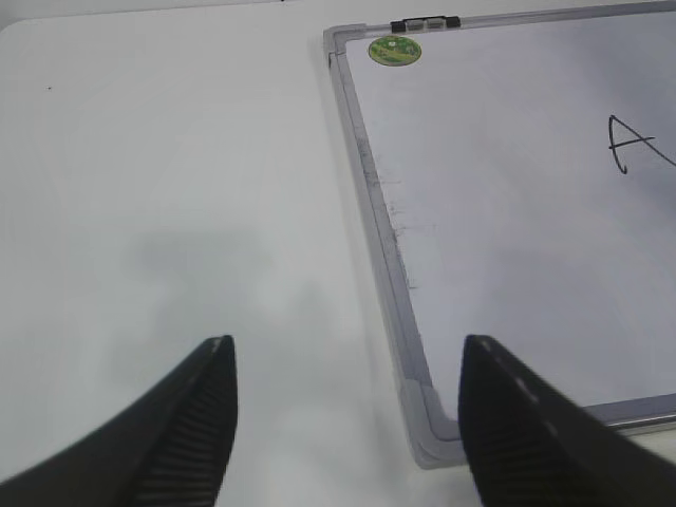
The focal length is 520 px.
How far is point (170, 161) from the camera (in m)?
0.455
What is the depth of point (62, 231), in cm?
40.6
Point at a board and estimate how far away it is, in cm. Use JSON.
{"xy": [514, 232], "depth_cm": 38.9}
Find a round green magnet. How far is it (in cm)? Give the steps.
Pixel: (393, 50)
Endpoints: (369, 51), (420, 51)
Size in pixels = 420 - 369 = 51 px
Real size ≈ 5.3 cm
Depth = focal length × real size / size in pixels = 520 × 5.3 / 51 = 54.0 cm
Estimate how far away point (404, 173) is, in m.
0.429
